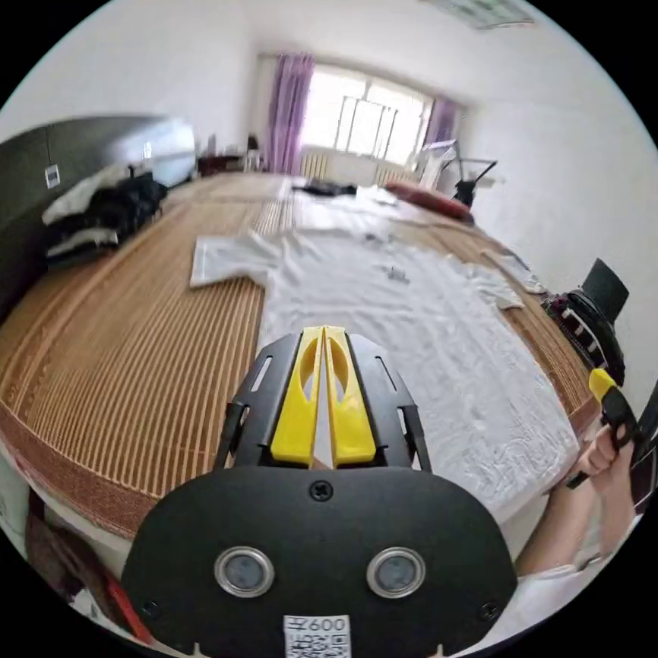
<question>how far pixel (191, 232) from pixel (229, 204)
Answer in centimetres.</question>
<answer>40.1 cm</answer>
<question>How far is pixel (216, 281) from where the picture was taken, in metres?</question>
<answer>0.455 m</answer>
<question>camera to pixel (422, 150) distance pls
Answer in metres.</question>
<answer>3.245 m</answer>
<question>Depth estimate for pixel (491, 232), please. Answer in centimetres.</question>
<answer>305.1 cm</answer>
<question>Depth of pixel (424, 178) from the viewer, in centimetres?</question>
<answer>331.6 cm</answer>
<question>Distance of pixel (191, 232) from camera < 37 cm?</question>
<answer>no</answer>
